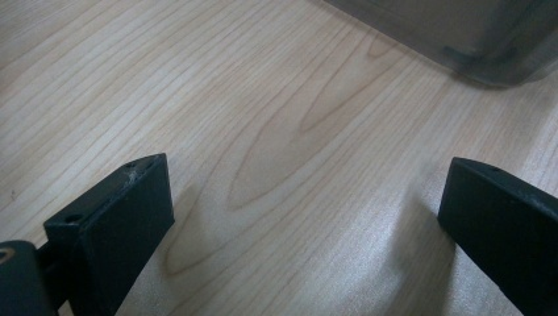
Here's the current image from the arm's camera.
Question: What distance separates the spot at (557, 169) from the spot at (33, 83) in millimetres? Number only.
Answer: 211

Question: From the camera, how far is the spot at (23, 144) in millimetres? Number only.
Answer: 108

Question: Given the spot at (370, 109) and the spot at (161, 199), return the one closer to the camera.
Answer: spot at (161, 199)

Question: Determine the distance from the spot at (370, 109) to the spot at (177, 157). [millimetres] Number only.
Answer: 78

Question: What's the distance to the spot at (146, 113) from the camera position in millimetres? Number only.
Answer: 114

